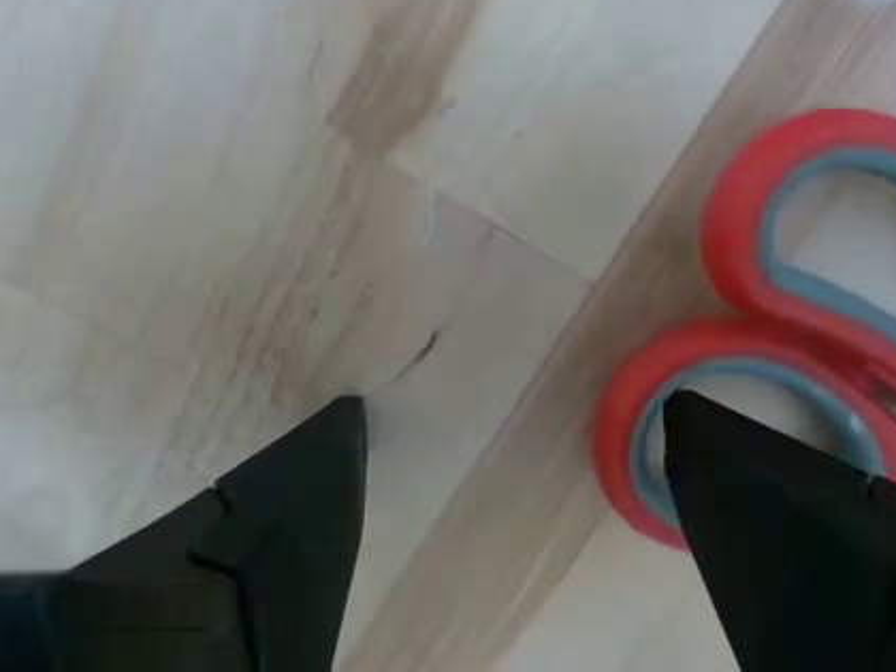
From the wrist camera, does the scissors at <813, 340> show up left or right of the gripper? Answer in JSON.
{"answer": "right"}
